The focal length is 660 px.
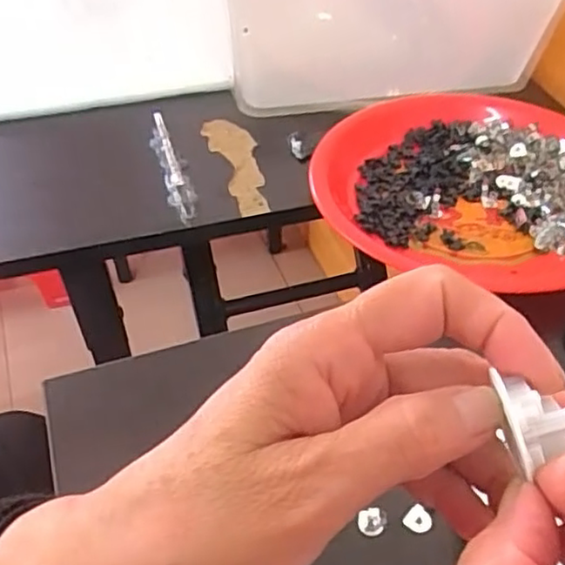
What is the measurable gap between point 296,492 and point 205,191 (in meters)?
0.370

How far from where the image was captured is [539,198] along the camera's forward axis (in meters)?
0.458

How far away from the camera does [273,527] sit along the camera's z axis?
151 millimetres

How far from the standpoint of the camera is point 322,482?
153mm

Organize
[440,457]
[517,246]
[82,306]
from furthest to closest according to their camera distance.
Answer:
[82,306]
[517,246]
[440,457]

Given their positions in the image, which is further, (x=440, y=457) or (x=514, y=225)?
(x=514, y=225)

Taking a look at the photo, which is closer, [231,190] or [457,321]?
[457,321]

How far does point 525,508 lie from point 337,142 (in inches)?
14.97

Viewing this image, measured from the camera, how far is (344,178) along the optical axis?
1.605ft

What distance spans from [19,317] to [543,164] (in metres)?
1.133

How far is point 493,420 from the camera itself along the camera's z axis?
16.9cm

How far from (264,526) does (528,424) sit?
71mm

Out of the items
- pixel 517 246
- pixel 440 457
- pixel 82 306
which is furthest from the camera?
pixel 82 306

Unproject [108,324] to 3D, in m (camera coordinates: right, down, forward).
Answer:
(-0.131, 0.032, 0.501)

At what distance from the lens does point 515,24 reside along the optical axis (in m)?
0.566

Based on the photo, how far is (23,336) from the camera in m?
1.330

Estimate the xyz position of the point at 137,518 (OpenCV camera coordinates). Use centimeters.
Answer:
(-3.5, 5.8, 15.9)

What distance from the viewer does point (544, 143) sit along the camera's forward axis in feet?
1.639

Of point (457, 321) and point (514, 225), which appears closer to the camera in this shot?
point (457, 321)

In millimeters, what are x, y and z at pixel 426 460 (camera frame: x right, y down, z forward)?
(35, 44, 157)

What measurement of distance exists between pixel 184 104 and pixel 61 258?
0.663 ft

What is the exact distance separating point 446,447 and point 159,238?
331mm

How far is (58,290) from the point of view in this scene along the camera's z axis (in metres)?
1.379
